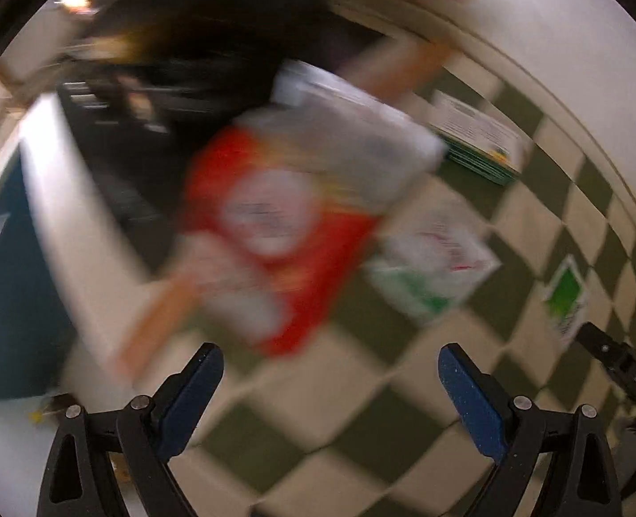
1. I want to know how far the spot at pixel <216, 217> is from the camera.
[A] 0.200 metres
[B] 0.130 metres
A
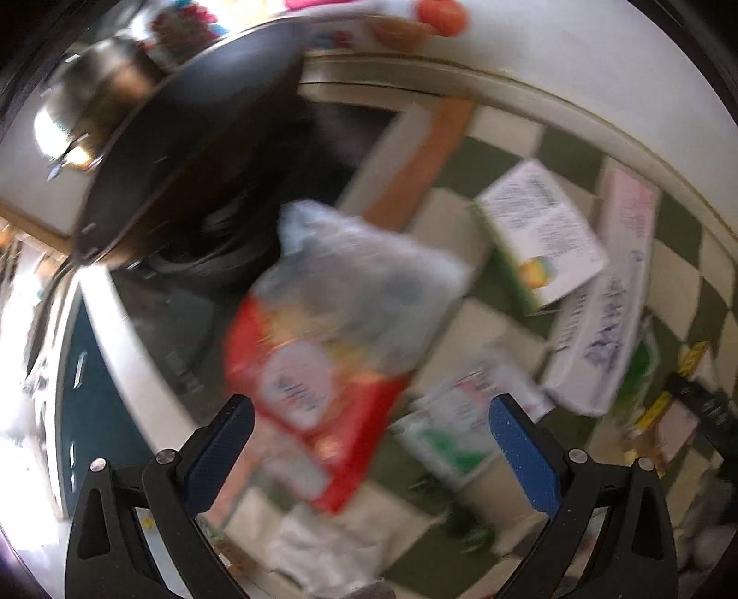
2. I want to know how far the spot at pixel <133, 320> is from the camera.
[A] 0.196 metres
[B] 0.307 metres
B
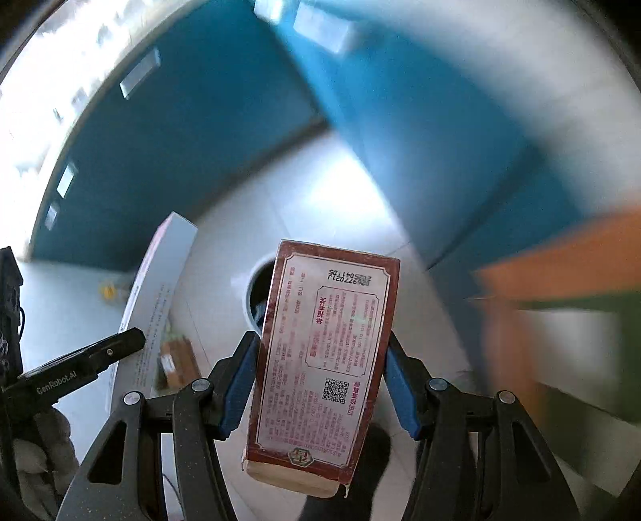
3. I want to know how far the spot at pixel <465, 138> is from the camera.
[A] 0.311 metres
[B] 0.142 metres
B
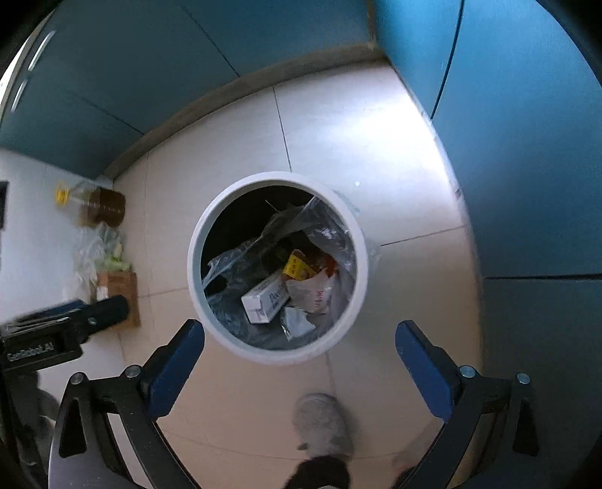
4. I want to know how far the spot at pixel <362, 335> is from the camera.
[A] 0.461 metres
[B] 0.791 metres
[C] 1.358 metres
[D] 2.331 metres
A
